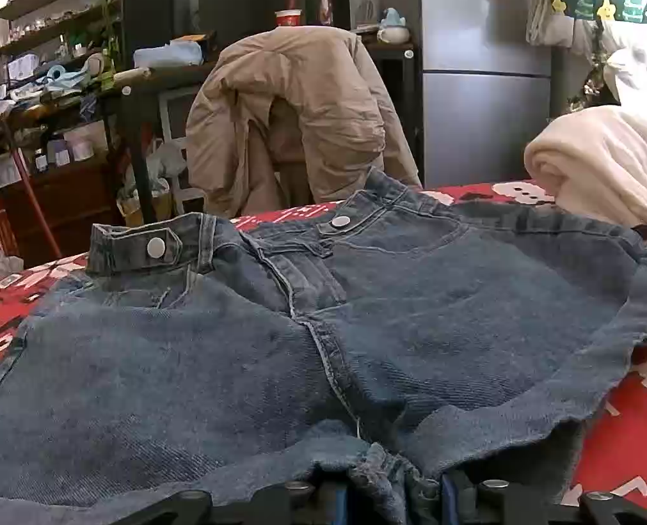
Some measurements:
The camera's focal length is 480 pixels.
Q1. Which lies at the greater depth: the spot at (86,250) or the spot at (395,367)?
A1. spot at (86,250)

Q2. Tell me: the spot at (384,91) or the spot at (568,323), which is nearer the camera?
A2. spot at (568,323)

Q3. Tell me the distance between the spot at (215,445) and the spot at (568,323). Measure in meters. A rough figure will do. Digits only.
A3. 0.20

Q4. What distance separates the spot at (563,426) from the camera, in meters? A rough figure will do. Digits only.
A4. 0.15

